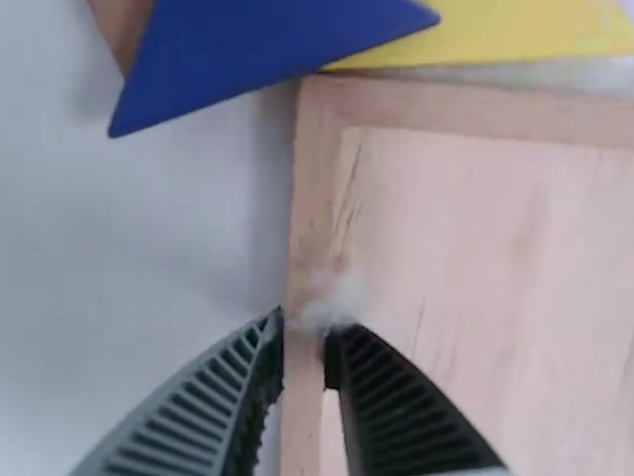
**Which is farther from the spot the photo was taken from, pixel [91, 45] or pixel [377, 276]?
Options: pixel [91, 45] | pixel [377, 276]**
pixel [377, 276]

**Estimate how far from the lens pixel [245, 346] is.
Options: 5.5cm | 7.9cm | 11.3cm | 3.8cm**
11.3cm

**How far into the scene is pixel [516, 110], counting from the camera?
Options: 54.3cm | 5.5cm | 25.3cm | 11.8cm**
11.8cm

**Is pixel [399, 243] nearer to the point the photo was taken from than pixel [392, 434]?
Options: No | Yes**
No

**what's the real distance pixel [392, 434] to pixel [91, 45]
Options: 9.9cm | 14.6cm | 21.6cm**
9.9cm

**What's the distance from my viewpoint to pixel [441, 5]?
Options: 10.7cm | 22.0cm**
10.7cm

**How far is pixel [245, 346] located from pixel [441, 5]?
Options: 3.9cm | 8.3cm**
8.3cm

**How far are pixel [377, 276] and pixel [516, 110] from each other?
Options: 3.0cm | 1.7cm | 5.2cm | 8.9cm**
5.2cm

